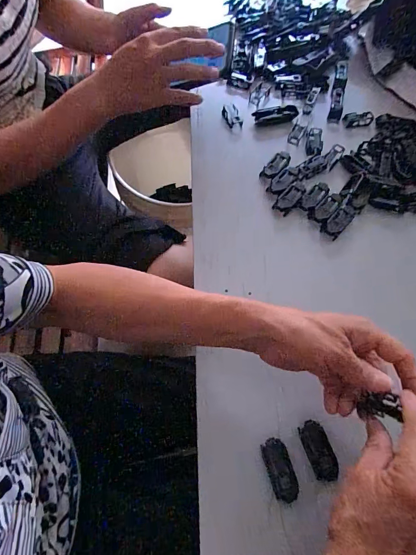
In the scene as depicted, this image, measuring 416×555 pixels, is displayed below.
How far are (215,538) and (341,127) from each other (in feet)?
1.756

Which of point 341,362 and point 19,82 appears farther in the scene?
point 19,82

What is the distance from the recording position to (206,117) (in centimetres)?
49.2

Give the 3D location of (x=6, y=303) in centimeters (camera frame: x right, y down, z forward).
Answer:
(-16.2, 2.1, 26.4)

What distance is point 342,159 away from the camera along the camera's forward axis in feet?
1.519

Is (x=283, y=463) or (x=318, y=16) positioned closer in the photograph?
(x=283, y=463)

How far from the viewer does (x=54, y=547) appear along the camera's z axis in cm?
32.6

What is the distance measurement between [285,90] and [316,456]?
1.668 ft

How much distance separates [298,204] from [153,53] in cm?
25.2

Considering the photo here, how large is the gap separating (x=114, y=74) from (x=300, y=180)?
0.266 meters

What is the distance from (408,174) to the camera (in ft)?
1.488

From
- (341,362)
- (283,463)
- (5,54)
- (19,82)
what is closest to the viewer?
(341,362)

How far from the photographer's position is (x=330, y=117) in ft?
1.634

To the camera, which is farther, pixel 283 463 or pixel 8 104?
pixel 8 104

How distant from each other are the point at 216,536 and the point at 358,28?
74.7 cm

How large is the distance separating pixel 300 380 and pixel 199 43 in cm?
39.4

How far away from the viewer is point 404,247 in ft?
1.395

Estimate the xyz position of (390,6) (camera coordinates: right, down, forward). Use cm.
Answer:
(29.1, -43.2, 53.2)

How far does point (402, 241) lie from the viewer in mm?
426

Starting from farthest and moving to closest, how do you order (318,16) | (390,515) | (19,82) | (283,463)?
(318,16) → (19,82) → (283,463) → (390,515)

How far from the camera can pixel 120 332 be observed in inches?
12.84

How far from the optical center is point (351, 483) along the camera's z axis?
0.245 meters

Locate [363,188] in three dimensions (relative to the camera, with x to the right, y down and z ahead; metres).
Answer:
(0.202, -0.115, 0.437)
